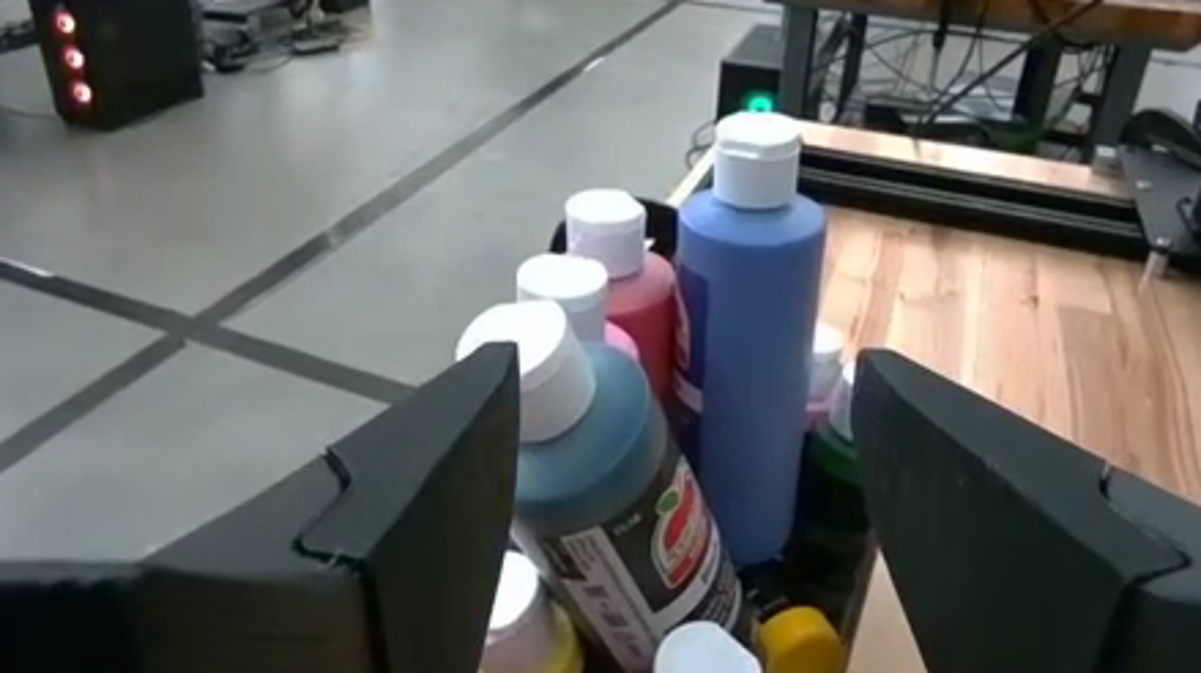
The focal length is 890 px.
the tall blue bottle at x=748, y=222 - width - 4.4 cm
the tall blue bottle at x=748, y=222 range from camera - 28.3 cm
